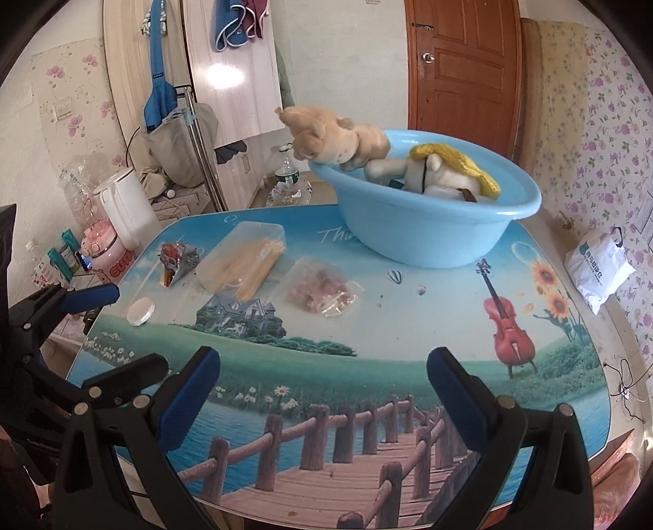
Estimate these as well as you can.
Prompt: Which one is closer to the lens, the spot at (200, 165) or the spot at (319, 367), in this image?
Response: the spot at (319, 367)

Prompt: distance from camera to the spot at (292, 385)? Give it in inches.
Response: approximately 6.4 in

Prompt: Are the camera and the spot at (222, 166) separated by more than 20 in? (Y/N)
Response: Y

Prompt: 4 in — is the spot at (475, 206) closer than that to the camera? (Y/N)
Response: N

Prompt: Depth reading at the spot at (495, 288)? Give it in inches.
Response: approximately 8.2 in

